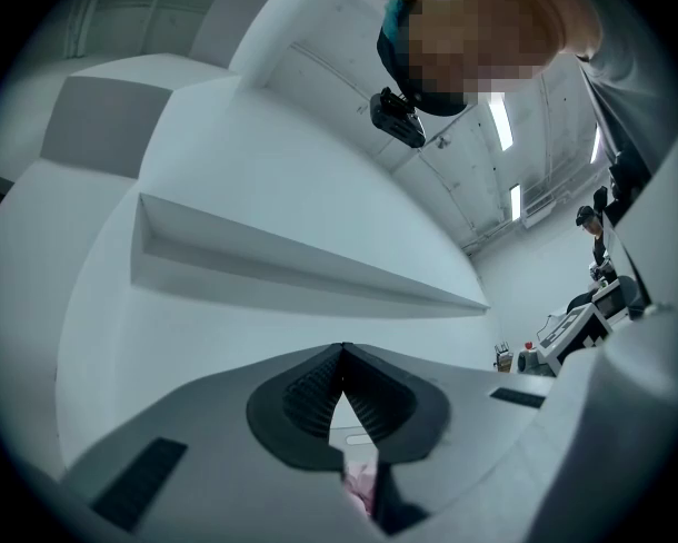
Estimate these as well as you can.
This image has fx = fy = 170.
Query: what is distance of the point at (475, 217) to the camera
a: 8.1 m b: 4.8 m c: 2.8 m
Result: c: 2.8 m
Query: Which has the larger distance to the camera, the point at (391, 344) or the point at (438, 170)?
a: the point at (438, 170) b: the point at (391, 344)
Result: a: the point at (438, 170)
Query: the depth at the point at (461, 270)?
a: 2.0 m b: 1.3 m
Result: a: 2.0 m
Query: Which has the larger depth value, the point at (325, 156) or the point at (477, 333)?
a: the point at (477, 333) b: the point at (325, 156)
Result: a: the point at (477, 333)
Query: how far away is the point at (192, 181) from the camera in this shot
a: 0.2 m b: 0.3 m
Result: b: 0.3 m
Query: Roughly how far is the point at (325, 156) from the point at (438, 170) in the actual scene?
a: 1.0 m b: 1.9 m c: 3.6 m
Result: b: 1.9 m
